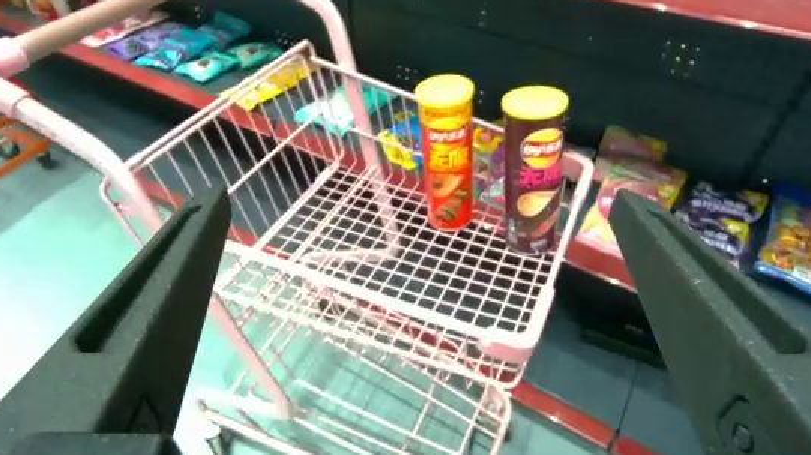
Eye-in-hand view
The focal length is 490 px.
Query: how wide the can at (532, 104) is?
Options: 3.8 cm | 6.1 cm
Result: 6.1 cm
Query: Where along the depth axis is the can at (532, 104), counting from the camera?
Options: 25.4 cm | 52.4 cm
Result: 52.4 cm
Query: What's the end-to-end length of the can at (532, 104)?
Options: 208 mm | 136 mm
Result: 208 mm
